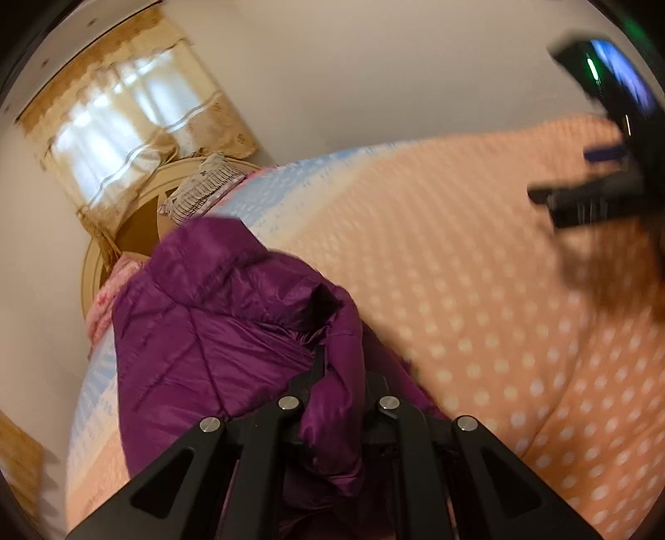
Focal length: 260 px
From the camera's point of view, is the bedspread near (477, 290) more than 35 cm away? Return a boolean.
Answer: False
Tell me how much more distant the surface at (188, 224) is than the purple quilted puffer jacket near (199, 324).
Answer: Estimated 2.5 cm.
Tell me the distance from the viewpoint to the surface at (378, 214).
Answer: Close to 31.9 cm.
What's the distance between the purple quilted puffer jacket near (199, 324) and the bedspread near (477, 290)?
Answer: Around 20.0 cm, point to point.
